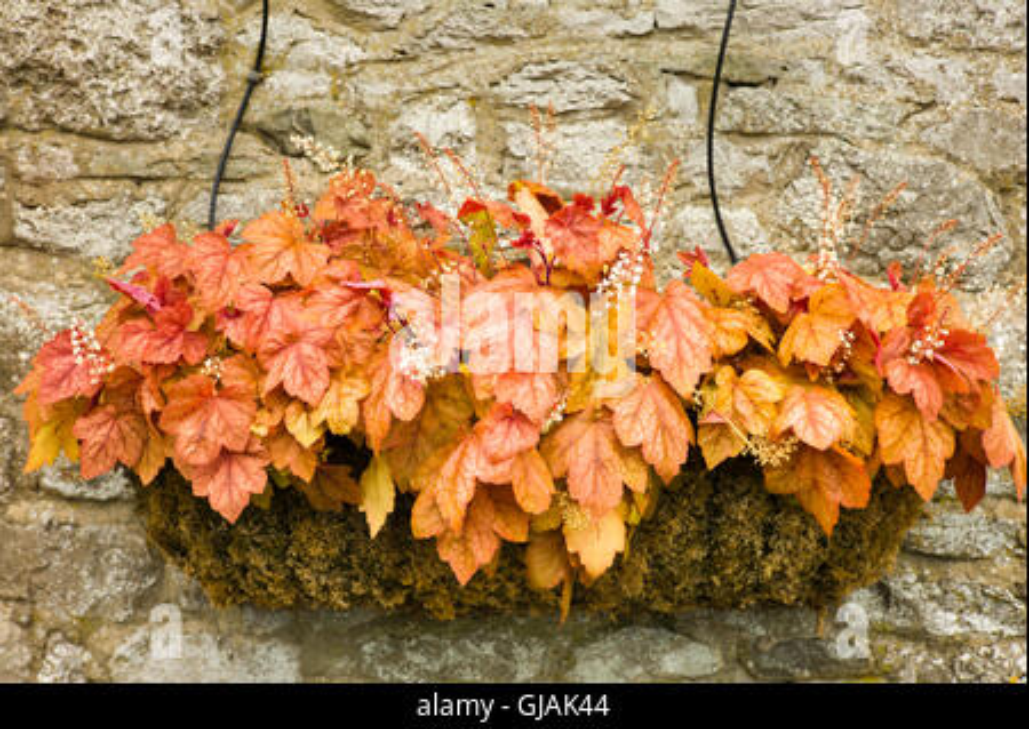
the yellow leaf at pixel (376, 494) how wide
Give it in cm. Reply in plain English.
The real width of the yellow leaf at pixel (376, 494) is roughly 3 cm.
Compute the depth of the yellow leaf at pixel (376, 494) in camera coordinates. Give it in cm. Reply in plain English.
The camera is separated from the yellow leaf at pixel (376, 494) by 113 cm.
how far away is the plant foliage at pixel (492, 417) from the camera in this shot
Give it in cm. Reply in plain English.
The picture puts the plant foliage at pixel (492, 417) at a depth of 106 cm.
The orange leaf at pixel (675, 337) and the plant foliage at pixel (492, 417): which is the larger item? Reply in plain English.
In actual size, the bigger of the plant foliage at pixel (492, 417) and the orange leaf at pixel (675, 337) is the plant foliage.
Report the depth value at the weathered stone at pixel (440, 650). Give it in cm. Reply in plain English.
Seen from the camera, the weathered stone at pixel (440, 650) lies at a depth of 133 cm.
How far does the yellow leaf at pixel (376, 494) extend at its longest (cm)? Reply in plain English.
Physically, the yellow leaf at pixel (376, 494) is about 7 cm in length.
